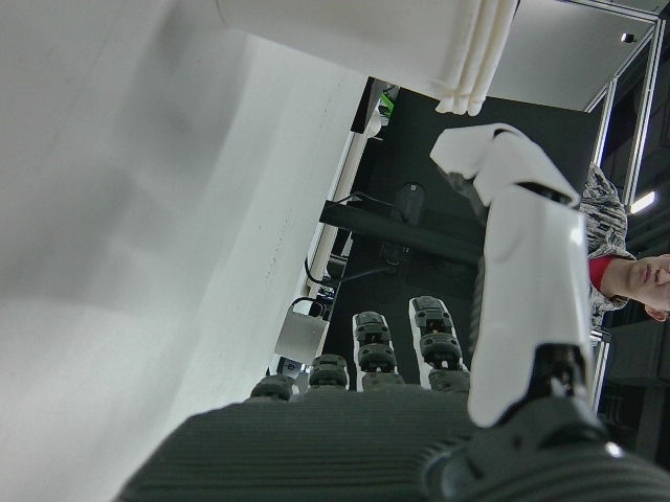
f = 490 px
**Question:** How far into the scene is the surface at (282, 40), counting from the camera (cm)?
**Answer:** 21.0 centimeters

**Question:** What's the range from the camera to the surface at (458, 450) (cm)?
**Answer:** 8.0 centimeters

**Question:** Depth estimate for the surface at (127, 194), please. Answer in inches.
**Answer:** 7.2 inches

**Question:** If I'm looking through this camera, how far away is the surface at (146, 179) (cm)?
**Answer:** 19.3 centimeters

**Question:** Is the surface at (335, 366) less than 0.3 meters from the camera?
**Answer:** yes

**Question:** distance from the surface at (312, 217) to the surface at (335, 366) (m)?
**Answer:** 0.335 meters

